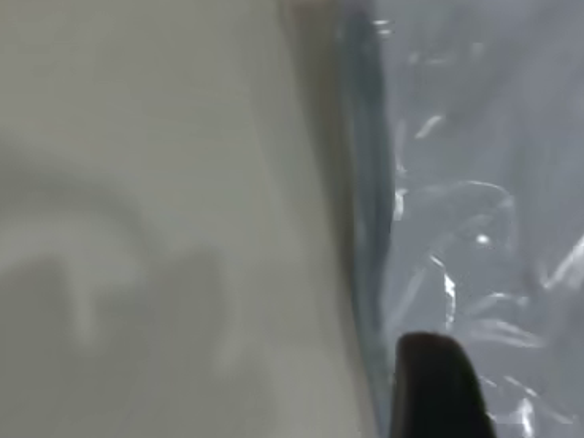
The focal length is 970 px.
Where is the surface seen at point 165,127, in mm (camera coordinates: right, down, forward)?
(-37, -27, 281)

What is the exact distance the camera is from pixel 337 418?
29.8 cm

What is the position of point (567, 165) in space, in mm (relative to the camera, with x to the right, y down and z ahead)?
(92, -18, 330)

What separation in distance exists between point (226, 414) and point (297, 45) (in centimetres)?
11.4

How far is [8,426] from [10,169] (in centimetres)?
6.9

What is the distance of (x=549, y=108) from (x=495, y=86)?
0.071 ft

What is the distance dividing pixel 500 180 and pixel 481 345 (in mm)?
54

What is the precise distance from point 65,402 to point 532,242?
0.516ft

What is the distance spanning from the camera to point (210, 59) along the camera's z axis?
0.945ft

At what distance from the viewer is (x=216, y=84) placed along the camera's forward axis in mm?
288

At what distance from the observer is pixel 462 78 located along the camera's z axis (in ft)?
1.04

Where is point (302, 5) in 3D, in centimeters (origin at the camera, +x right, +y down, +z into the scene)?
(0.3, -6.7, 30.0)

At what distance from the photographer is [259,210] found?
29.2cm

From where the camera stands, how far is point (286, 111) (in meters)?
0.30

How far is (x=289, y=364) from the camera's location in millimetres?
293

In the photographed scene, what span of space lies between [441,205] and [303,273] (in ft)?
0.17

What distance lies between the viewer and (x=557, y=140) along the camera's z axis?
0.33 m

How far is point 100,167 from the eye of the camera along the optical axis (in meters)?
0.27
